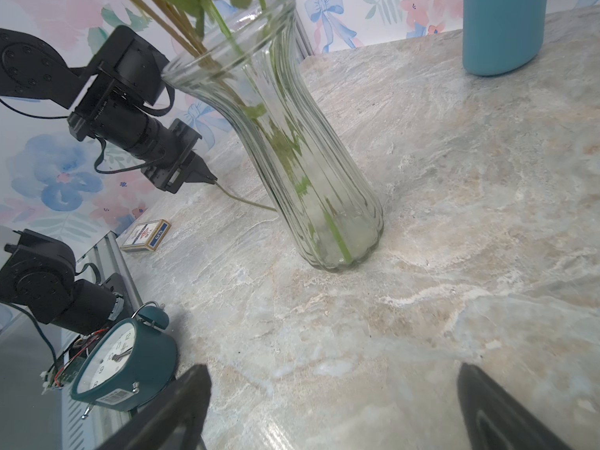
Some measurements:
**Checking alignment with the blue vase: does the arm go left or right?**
right

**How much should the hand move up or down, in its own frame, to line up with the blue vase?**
6.2 inches up in the wrist view.

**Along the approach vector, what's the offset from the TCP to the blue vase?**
I'd say 13.3 inches.

